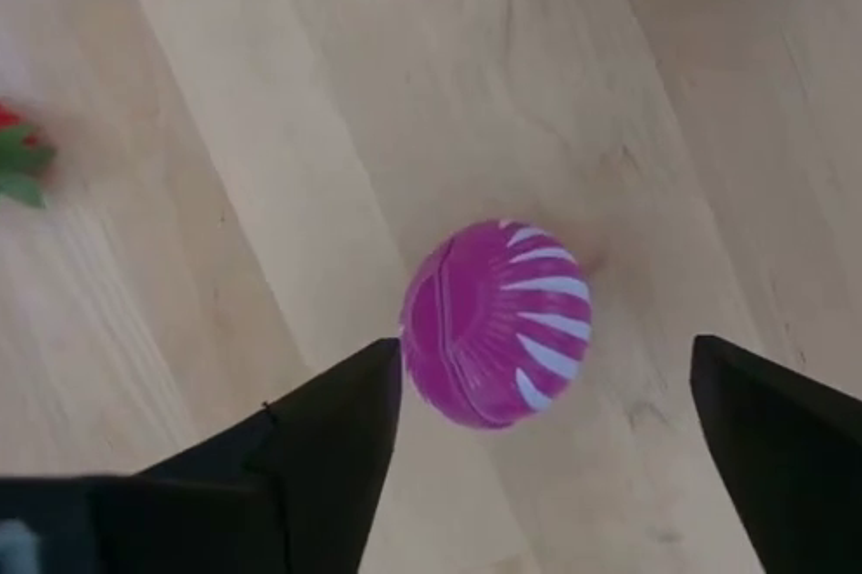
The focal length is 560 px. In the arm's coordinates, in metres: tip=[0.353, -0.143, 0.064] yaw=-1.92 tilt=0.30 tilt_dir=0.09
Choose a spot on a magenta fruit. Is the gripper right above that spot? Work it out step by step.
Magenta fruit: at (497, 347)
Going straight down, the gripper lands at: (548, 332)
Error right in the image ≈ -0.013 m
Error up in the image ≈ -0.004 m
Image right, in the arm's axes = (cos(yaw), sin(yaw)) = (cos(-1.92), sin(-1.92)) = (-0.342, -0.940)
Image up, in the arm's axes = (-sin(yaw), cos(yaw)) = (0.940, -0.342)
Move = error right × image right + error up × image up = -0.013 × (-0.342, -0.940) + (-0.004) × (0.940, -0.342) = (0.001, 0.014) m
Goal = tip + move = (0.353, -0.143) + (0.001, 0.014) = (0.354, -0.129) m
Distance to move = √(0.001² + 0.014²) = 0.014 m
Lined up (within 0.02 m)? 0.014 < 0.02, so yes
